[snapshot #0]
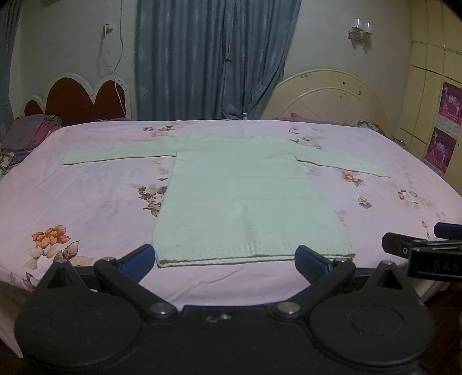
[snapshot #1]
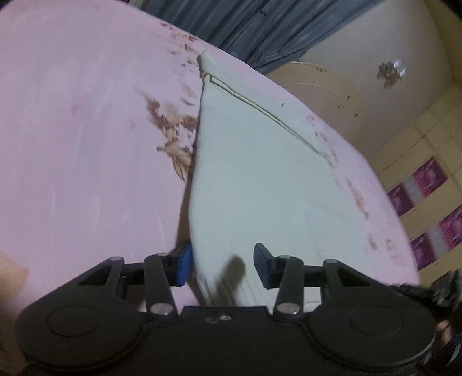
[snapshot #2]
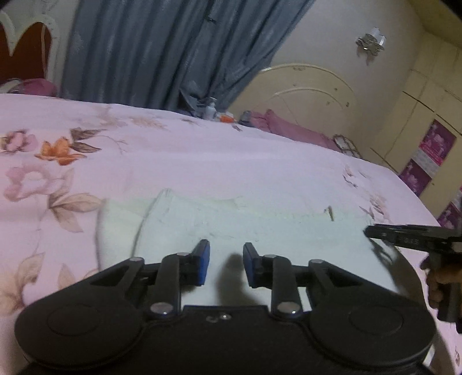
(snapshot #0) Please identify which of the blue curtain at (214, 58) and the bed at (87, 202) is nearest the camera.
Pretty sure it's the bed.

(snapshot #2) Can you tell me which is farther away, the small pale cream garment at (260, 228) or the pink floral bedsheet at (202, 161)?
The pink floral bedsheet is deeper.

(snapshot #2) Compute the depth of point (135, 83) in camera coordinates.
1.08 m.

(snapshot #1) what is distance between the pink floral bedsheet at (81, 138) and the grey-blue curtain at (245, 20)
I get 1.68 m.

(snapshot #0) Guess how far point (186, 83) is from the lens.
Its depth is about 1.67 m.

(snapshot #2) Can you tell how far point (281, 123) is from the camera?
I'd estimate 1.52 m.

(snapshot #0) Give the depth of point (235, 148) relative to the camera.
That's 0.66 m.

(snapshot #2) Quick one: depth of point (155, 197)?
Approximately 0.17 m.

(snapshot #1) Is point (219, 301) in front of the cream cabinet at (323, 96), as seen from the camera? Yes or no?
yes

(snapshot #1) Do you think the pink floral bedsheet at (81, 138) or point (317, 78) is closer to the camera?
Should be the pink floral bedsheet at (81, 138).

